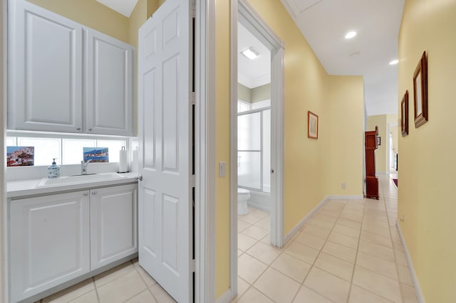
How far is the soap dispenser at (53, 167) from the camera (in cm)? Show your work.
Edge pixels: (53, 158), (53, 178)
Physical size: about 19.7 cm
Size in the image = 178 - 158 = 20 px
Focal length: about 170 px
Distance from the camera = focal length * physical size / size in the image = 170 * 19.7 / 20 = 167.4 cm
